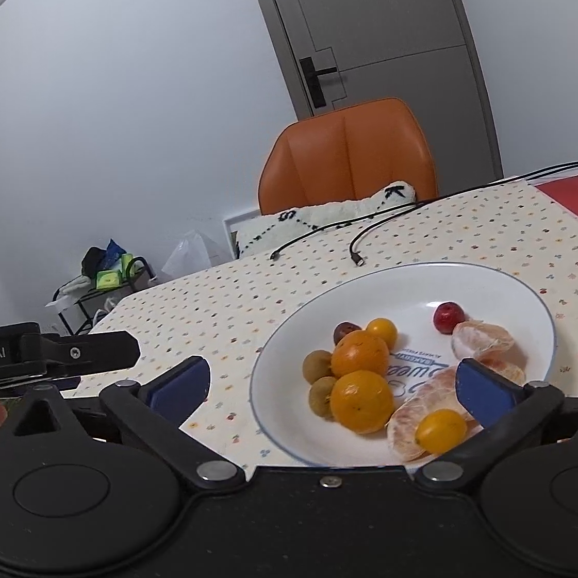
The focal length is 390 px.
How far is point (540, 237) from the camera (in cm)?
38.8
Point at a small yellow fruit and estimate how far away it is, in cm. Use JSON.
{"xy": [444, 428], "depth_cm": 18.0}
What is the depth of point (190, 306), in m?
0.512
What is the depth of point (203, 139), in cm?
171.0
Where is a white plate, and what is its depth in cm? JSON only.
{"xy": [407, 293], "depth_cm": 33.1}
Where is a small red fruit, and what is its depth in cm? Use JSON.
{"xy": [447, 310], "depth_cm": 28.9}
